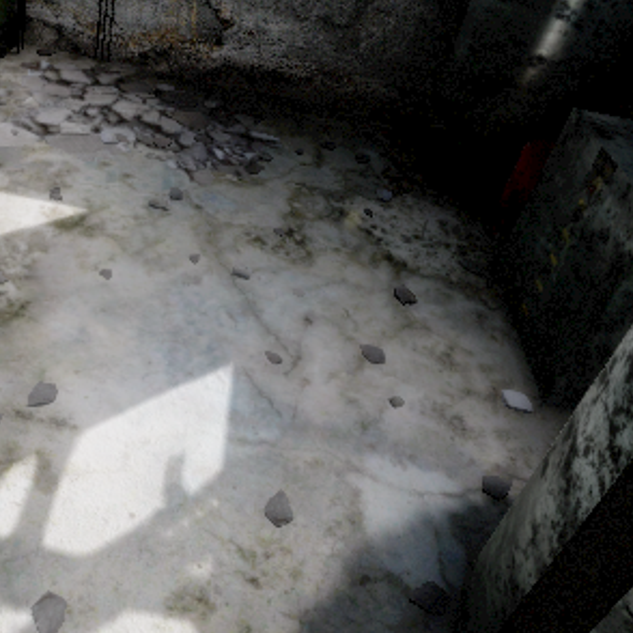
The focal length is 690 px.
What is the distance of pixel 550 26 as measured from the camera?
228 inches

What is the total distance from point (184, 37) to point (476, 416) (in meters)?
5.14

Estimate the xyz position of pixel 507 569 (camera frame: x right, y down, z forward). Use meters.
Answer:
(0.78, 1.03, 3.43)

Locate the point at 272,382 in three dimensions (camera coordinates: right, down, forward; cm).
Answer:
(-32, 39, 469)

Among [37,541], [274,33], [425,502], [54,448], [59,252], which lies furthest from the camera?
[274,33]

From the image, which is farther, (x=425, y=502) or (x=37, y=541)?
(x=425, y=502)

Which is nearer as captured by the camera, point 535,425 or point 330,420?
point 330,420

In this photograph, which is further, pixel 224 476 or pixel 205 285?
pixel 205 285

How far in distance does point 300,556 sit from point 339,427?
89 cm

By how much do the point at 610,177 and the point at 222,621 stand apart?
11.4 ft

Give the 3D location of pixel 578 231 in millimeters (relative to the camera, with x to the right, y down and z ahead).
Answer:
(1743, -627, 4987)

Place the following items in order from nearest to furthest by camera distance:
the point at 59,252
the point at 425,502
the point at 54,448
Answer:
the point at 54,448 < the point at 425,502 < the point at 59,252

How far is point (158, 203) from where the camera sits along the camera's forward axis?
5.70m

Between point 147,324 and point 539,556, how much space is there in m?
2.71

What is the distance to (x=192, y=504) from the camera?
3924mm

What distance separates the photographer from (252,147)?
6.84 meters

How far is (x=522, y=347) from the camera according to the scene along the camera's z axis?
5.65 m

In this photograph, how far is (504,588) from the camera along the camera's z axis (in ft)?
11.2

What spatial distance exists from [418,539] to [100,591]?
1718 mm

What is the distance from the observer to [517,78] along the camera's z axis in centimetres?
614

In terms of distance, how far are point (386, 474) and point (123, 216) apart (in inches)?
111

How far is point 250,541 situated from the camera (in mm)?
3886

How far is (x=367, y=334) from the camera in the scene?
208 inches
